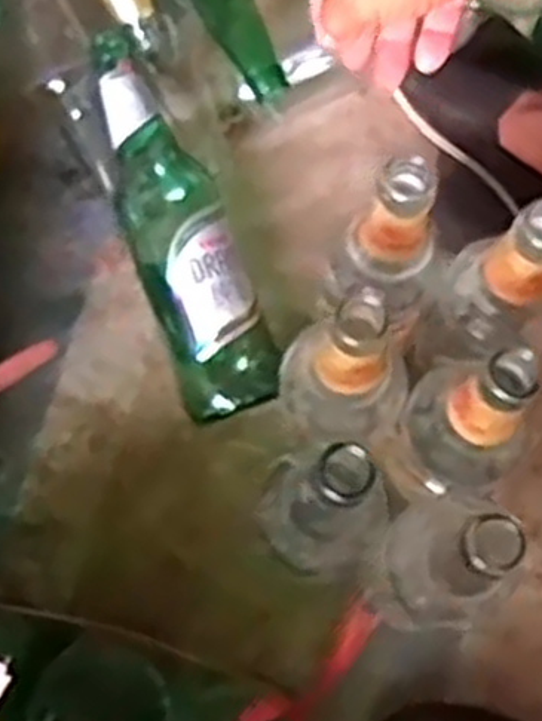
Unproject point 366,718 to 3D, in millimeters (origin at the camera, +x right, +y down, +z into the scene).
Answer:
(59, 217, 707)

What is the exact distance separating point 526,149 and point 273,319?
0.21 meters

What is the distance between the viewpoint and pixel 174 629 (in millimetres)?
728

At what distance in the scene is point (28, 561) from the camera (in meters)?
0.73

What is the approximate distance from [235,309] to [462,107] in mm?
213

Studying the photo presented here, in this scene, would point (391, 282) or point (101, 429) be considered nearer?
point (391, 282)

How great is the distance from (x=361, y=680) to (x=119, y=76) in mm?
412

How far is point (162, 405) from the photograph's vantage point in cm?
75.2

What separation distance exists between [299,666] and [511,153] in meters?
0.36

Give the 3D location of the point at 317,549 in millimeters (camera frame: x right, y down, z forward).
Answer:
(23, 92, 562)

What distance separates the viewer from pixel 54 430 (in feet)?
2.45

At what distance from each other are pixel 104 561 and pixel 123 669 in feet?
0.58

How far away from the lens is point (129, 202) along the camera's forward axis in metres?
0.73

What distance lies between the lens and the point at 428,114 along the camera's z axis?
77.2cm

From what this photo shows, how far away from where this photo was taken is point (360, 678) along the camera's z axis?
71.6 cm

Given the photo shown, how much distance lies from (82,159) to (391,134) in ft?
0.73

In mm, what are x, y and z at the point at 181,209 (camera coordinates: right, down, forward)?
(-60, -102, 746)

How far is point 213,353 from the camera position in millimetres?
702

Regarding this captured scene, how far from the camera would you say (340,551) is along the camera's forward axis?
0.56 meters

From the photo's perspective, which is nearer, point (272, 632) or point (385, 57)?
point (385, 57)

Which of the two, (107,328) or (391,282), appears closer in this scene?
(391,282)
